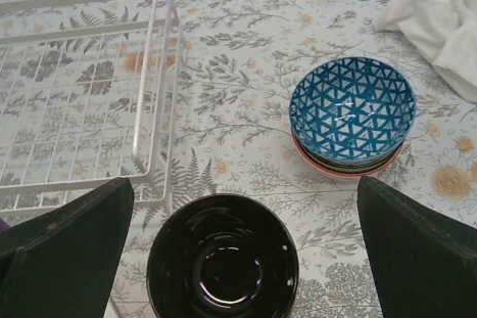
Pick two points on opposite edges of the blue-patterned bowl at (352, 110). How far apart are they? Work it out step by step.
True size ~ 11.6 cm
Opposite edges: (289, 110), (414, 110)
Size in pixels = 414 - 289 = 125 px
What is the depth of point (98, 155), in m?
0.488
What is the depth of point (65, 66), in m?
0.576
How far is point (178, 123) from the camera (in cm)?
50.5
